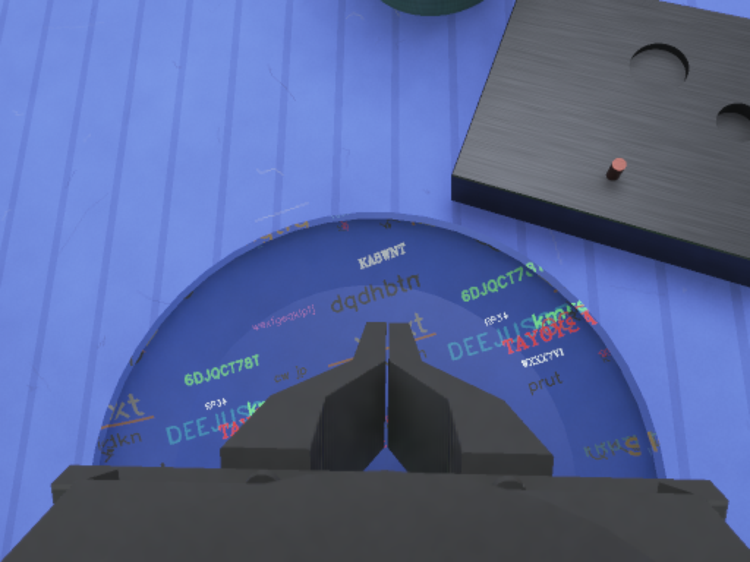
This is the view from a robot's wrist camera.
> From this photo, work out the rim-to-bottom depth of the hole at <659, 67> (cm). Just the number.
0.3
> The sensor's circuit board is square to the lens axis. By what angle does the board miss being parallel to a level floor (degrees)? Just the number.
17
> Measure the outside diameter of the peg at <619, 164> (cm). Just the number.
0.4
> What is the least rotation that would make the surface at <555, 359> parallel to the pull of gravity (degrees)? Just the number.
67
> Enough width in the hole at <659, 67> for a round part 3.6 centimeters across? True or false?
False.
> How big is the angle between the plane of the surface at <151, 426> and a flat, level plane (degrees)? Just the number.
24
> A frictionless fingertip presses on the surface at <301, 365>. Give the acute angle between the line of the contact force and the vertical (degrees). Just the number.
0
